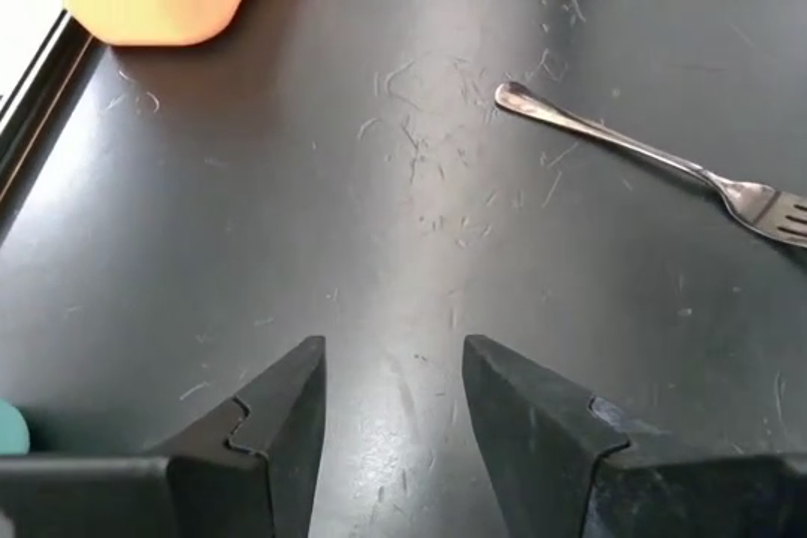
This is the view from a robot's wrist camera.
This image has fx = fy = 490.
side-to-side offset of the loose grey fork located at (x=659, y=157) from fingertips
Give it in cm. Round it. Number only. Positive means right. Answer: 13
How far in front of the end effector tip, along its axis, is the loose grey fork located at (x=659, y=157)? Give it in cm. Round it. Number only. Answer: 13
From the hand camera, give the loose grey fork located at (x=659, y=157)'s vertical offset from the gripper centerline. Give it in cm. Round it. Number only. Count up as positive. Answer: 3
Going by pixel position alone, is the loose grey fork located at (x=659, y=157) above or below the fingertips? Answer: above
